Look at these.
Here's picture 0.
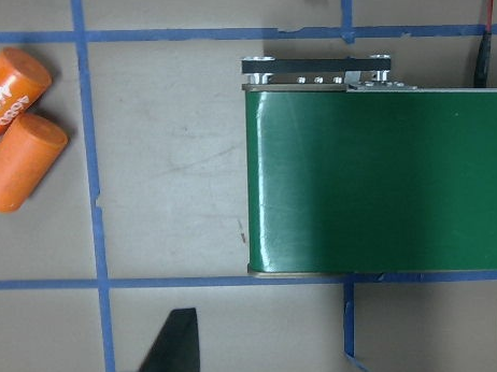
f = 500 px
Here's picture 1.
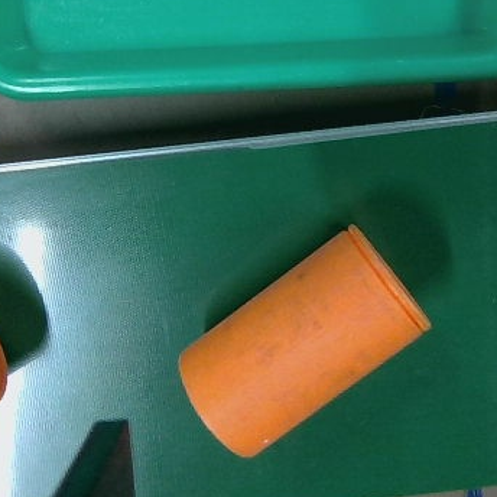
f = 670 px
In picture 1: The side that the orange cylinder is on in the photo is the right.
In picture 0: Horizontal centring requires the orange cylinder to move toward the right.
